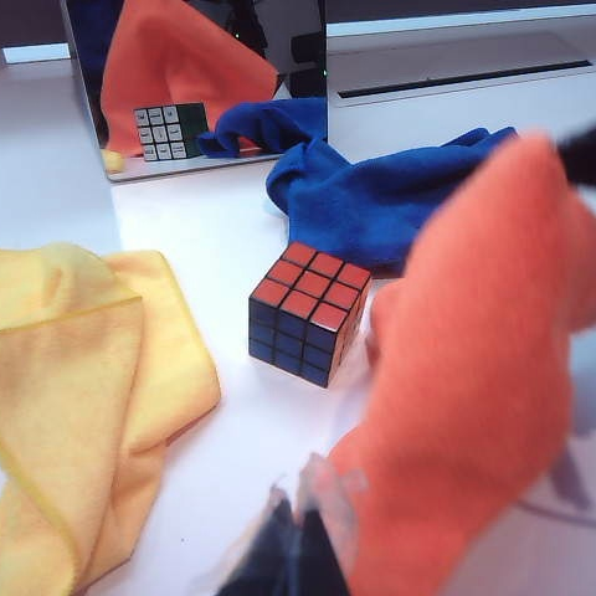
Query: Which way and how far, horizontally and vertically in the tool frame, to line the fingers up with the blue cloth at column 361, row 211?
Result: 1.5 cm to the right, then 7.1 cm down
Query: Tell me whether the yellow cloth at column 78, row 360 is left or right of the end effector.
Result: Left
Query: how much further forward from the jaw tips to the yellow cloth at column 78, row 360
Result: 19.5 cm
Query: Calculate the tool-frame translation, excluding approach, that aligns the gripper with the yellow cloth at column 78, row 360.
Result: 14.5 cm to the left, then 10.5 cm down
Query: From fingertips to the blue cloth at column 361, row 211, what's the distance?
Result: 35.4 cm
